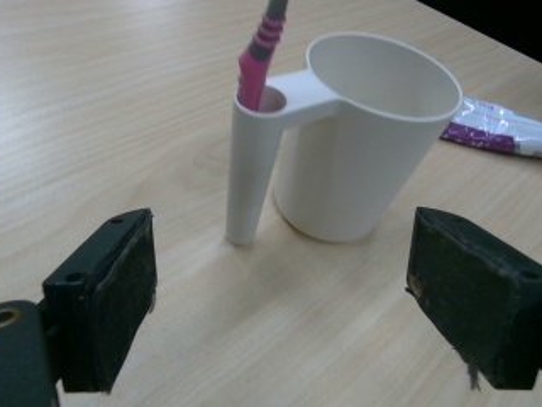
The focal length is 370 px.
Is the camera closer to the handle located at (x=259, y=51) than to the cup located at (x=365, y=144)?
yep

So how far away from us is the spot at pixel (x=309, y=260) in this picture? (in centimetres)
approximately 21.9 cm

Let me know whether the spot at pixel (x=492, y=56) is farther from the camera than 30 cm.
yep

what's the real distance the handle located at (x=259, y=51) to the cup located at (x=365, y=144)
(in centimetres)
approximately 6.8 cm

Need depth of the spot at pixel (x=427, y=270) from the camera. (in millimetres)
approximately 92 mm

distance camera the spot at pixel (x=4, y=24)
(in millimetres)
approximately 323 mm

